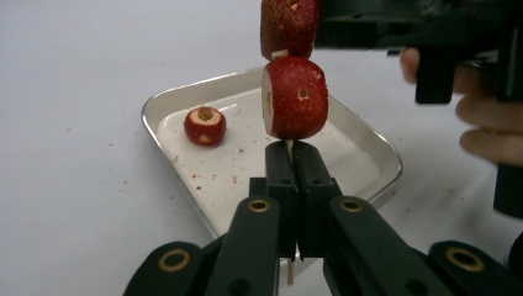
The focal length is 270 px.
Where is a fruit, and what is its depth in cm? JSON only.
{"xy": [295, 93], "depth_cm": 8.4}
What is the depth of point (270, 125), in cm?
9.4
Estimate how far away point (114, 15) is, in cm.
30.8
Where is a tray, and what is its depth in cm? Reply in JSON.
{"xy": [215, 169], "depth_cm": 18.0}
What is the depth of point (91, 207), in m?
0.15
